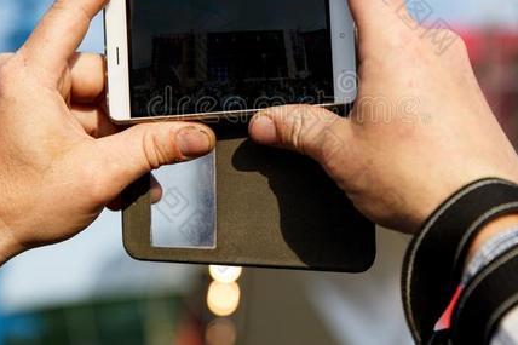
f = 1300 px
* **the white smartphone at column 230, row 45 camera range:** 31.6 in
